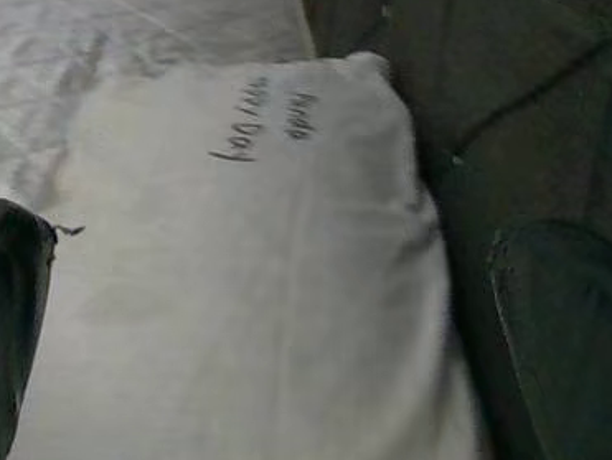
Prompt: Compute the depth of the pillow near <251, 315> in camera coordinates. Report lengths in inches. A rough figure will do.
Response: 15

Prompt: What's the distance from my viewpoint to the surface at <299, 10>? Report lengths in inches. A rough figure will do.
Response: 48

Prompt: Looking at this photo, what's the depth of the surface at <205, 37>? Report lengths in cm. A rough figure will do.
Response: 106

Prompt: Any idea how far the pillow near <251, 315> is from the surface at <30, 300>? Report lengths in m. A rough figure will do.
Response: 0.29

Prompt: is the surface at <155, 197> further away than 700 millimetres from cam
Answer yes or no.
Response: No

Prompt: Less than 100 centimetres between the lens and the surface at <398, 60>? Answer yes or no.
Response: Yes

